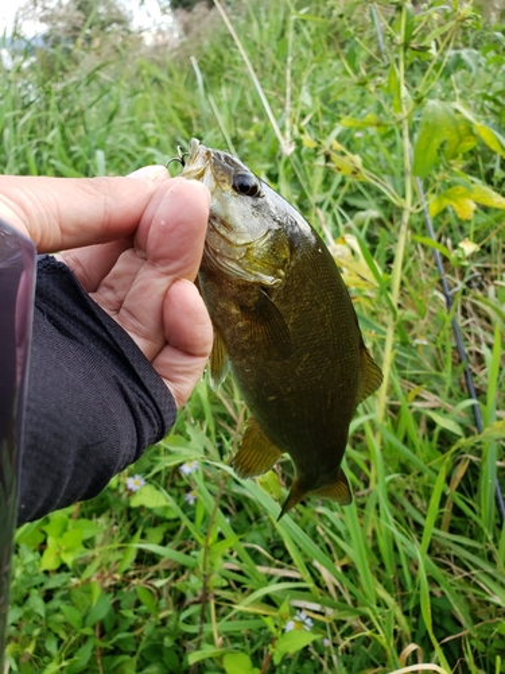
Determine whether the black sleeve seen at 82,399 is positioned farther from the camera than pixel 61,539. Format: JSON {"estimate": false}
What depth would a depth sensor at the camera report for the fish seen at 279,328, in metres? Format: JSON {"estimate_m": 0.378}
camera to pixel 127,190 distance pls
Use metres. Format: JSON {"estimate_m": 0.368}
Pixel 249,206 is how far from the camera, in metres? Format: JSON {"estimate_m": 0.374}
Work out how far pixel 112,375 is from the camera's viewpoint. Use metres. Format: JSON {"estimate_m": 0.370}
